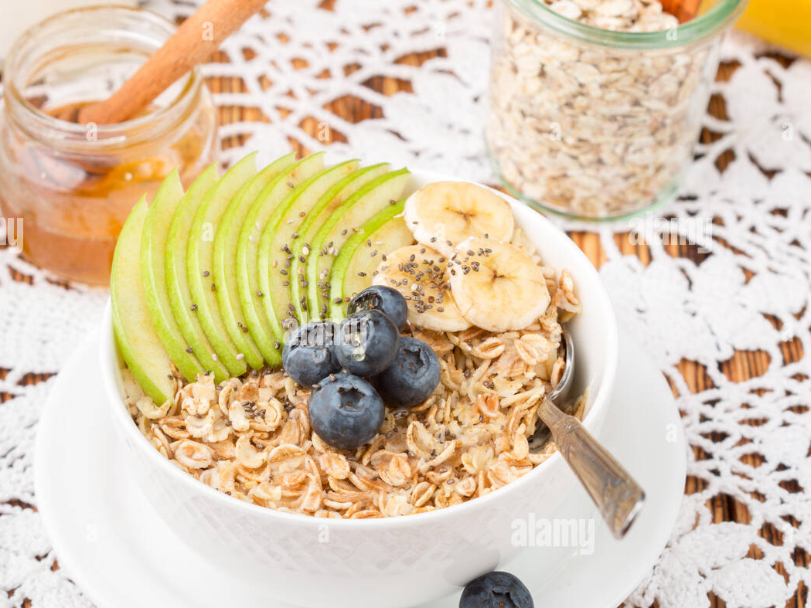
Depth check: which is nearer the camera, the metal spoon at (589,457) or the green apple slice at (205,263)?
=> The metal spoon.
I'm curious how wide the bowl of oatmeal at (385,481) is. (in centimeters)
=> 12.1 cm.
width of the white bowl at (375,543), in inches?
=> 4.3 in.
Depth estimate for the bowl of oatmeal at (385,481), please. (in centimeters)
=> 39.8 cm.
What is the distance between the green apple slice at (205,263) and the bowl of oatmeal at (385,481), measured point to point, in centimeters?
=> 8.2 cm.
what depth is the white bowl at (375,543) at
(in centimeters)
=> 37.6 cm.
